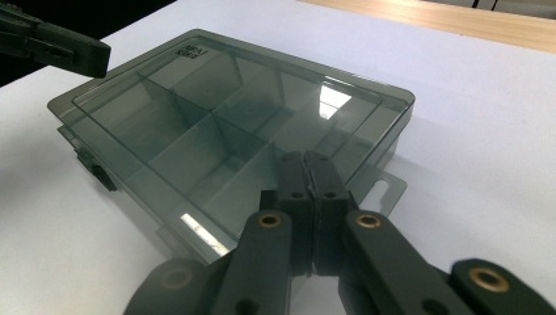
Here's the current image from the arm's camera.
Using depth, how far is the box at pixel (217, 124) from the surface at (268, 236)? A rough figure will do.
It's about 13 centimetres.

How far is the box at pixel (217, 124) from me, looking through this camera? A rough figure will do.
It's about 18 centimetres away.

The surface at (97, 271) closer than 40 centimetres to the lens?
yes

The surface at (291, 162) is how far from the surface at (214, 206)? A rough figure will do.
roughly 5 centimetres

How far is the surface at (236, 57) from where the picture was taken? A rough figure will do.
Its depth is about 22 centimetres.

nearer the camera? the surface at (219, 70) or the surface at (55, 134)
the surface at (219, 70)

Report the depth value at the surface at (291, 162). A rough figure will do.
Depth: 10 centimetres.

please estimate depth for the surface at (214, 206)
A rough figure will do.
The depth is 13 centimetres.

